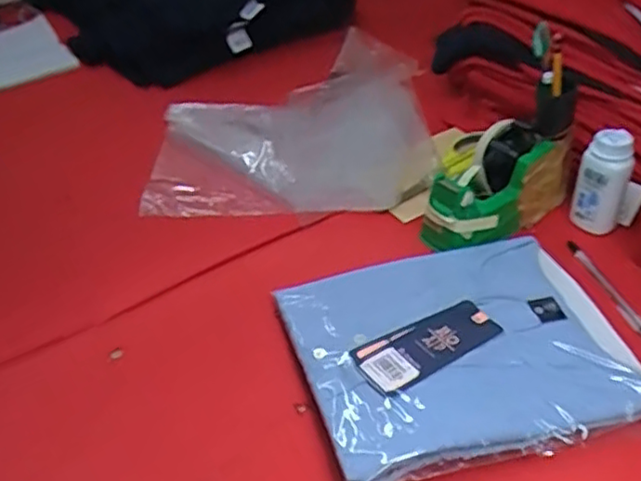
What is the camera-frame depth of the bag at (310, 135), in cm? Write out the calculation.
Edges: (153, 165), (435, 156)
Actual size parallel to the image plane ≈ 35.4 cm
Size in pixels = √((435 - 153)² + (165 - 156)²) = 282 px
Focal length ≈ 670 px
Depth = focal length × actual size / size in pixels = 670 × 35.4 / 282 = 84.1 cm
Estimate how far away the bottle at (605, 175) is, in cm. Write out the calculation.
Edges: (616, 128), (590, 234)
Actual size parallel to the image plane ≈ 10.4 cm
Size in pixels = √((616 - 590)² + (234 - 128)²) = 109 px
Depth = focal length × actual size / size in pixels = 670 × 10.4 / 109 = 63.9 cm
